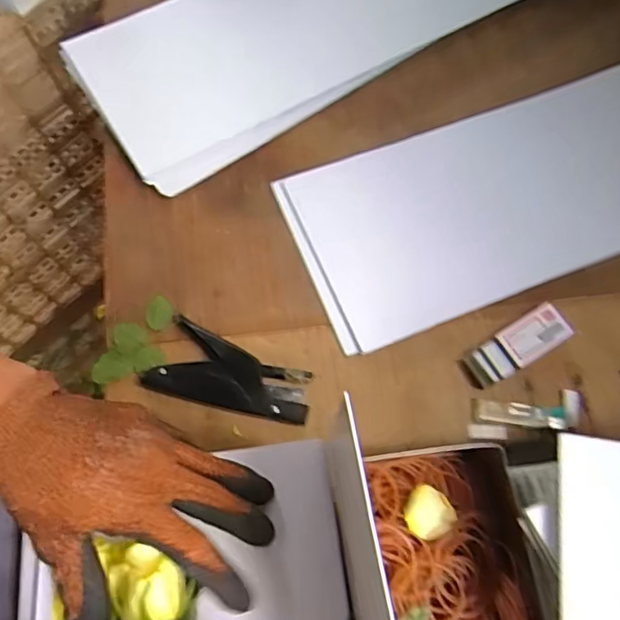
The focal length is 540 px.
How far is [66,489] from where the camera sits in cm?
26.7

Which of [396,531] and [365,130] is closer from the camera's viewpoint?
[396,531]

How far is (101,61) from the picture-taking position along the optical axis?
29.74 inches

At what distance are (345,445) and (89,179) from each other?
0.926 metres

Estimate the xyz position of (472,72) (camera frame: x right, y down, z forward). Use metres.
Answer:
(0.199, -0.290, 0.655)

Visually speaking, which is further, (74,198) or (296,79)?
(74,198)

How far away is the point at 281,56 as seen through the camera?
825mm

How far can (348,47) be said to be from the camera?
0.833 metres

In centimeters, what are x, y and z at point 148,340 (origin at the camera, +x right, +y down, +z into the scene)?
(-15.7, 3.0, 51.8)

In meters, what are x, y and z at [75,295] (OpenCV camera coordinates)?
(-0.589, -0.036, 1.331)

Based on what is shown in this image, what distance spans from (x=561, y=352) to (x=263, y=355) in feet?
0.968

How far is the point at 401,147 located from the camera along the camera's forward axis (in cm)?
60.1

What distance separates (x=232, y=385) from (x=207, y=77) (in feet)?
1.800

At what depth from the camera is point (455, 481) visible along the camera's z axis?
1.456ft

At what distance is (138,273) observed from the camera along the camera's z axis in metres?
0.555

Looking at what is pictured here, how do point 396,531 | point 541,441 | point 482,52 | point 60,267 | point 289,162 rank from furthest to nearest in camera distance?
point 60,267 → point 482,52 → point 289,162 → point 541,441 → point 396,531

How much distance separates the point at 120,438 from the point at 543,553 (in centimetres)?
28.3

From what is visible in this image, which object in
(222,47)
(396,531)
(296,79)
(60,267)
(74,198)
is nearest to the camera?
(396,531)

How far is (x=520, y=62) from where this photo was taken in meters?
0.667

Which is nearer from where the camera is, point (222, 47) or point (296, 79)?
point (222, 47)

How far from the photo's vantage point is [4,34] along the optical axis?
0.765 meters

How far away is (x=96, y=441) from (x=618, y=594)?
33.9 centimetres

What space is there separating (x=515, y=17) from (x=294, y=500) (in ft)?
2.060
